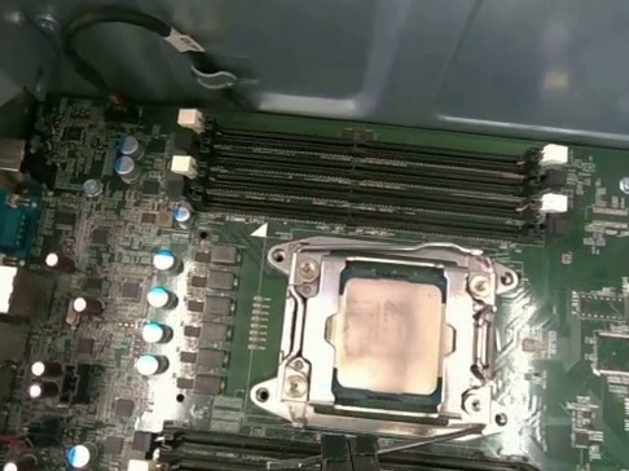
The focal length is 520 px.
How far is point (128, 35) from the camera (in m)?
0.180
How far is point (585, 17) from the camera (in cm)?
14.8
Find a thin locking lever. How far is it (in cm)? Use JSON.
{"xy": [435, 441], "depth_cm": 19.8}
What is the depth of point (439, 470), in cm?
19.4
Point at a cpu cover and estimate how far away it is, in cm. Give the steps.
Position in the image: (467, 334)
Opposite edges: (282, 327), (497, 346)
Size in pixels = √((497 - 282)² + (346 - 327)²) = 216 px
Physical size ≈ 8.5 cm
Distance = focal length × physical size / size in pixels = 520 × 8.5 / 216 = 20.5 cm
